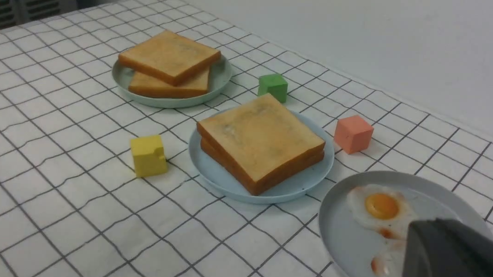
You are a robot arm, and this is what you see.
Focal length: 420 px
The side of the image the light-blue plate seen at (296, 186) must move toward to reach the pale grey-green plate seen at (220, 75) is the left.
In this photo, the way the white grid-lined cloth seen at (91, 238) must go, left or right, to reach the top slice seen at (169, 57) is right.
camera-frame move from the white grid-lined cloth seen at (91, 238) to the yellow block seen at (148, 156): 4.0cm to the right, 8.3cm up and 6.1cm forward
